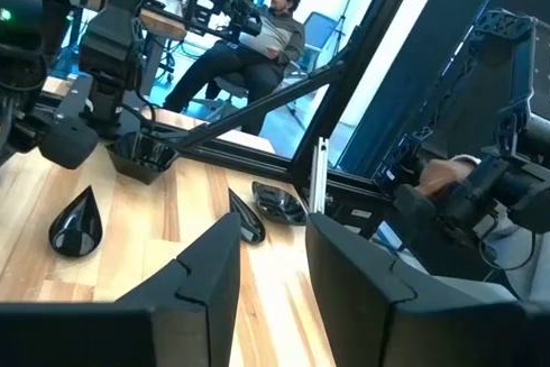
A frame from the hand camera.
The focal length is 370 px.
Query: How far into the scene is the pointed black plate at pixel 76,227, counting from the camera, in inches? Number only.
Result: 14.6
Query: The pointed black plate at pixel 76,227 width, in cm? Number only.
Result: 5.8
